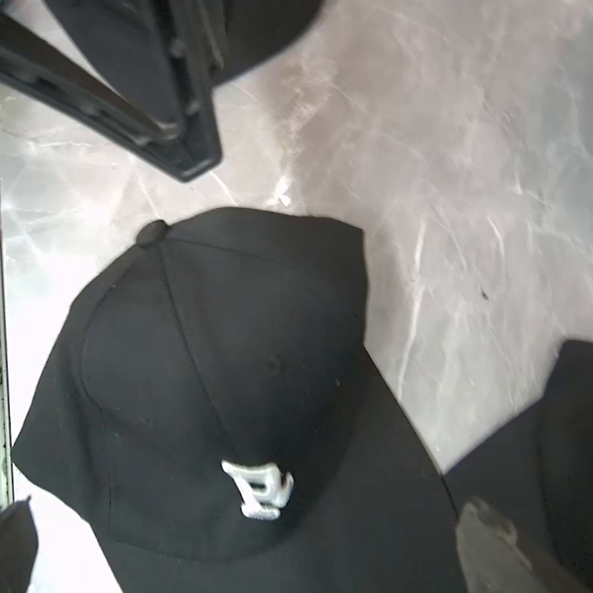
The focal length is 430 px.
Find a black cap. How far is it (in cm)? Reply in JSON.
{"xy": [219, 431], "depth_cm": 16.5}
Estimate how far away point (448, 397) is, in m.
0.246
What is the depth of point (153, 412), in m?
0.171
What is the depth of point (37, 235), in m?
0.297
